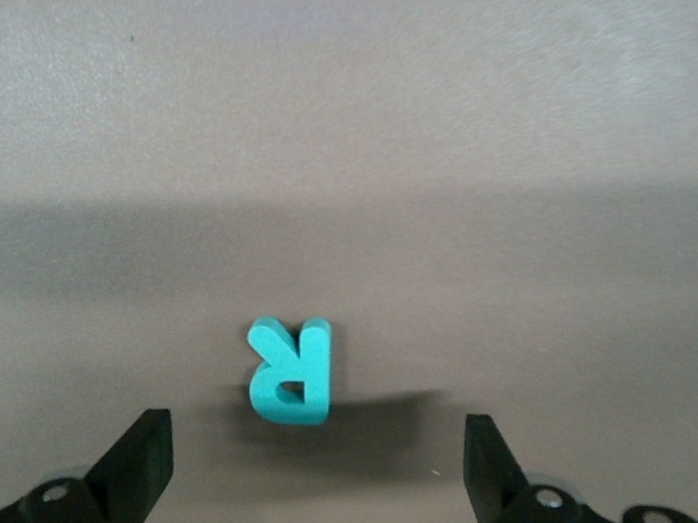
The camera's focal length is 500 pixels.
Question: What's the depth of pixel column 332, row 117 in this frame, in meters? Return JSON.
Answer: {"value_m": 0.144}

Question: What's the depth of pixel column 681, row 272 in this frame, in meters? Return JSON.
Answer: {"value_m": 0.155}

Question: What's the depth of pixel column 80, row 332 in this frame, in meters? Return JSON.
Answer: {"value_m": 0.160}

